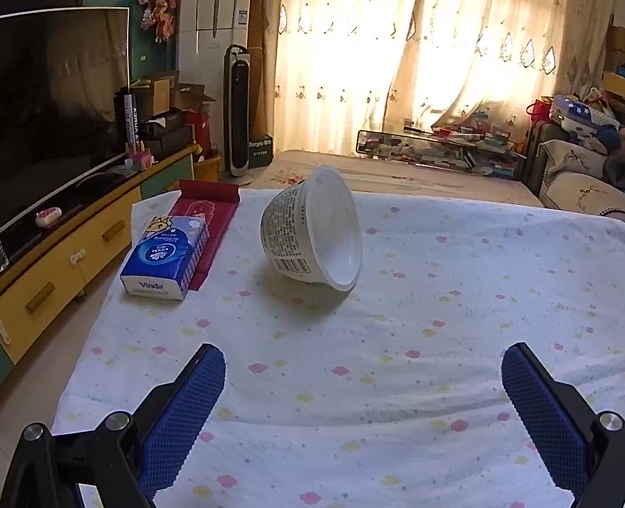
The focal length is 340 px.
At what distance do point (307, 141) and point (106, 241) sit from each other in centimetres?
187.8

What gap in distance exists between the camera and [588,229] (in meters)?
0.336

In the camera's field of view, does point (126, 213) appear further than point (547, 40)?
No

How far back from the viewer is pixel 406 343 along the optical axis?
0.712 feet

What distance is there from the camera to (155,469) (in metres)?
0.063

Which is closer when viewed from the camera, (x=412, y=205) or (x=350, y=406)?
(x=350, y=406)

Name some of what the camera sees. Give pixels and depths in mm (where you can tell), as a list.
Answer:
- TV cabinet [28,290]
- flowered tablecloth [418,306]: 248 mm
- blue tissue pack [165,259]: 247 mm
- red packet [209,209]: 332 mm
- white plastic bowl [315,228]

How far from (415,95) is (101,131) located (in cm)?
223.7

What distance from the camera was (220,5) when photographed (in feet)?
6.112

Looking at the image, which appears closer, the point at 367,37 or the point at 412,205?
the point at 412,205

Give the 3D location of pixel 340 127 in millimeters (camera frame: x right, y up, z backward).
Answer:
(212, 1023, -2654)

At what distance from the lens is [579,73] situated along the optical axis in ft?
6.159

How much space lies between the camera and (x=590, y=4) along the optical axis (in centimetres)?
149.4

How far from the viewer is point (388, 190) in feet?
6.132

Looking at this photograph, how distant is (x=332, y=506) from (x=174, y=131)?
6.631 ft

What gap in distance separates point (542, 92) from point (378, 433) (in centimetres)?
298.6

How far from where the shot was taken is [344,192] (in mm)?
275

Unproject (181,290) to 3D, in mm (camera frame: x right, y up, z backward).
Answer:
(-99, -27, -245)
